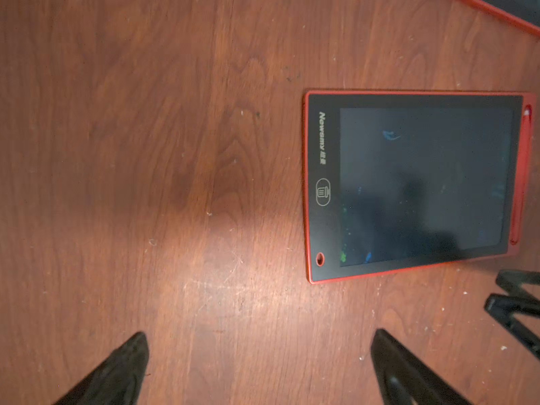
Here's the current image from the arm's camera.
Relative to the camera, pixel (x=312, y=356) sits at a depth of 20 centimetres.
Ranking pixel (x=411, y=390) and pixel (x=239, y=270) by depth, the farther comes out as pixel (x=239, y=270).
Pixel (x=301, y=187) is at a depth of 18 centimetres.
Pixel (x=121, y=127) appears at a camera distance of 15 centimetres.
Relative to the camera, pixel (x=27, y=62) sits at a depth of 14 centimetres.
